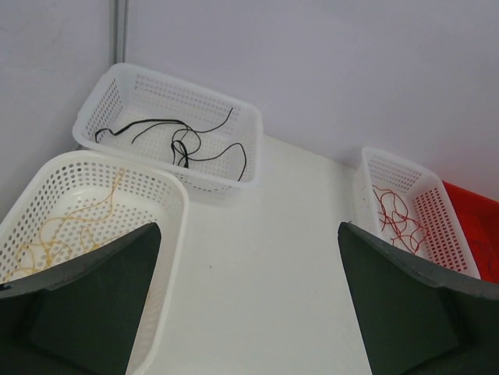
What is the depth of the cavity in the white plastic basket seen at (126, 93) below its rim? 9.8 centimeters
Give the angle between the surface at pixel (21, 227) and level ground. 82 deg
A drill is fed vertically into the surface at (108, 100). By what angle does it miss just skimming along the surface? 9 deg
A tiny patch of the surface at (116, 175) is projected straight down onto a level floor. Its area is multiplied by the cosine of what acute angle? 81 deg
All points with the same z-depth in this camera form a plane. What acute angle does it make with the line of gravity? 47 deg
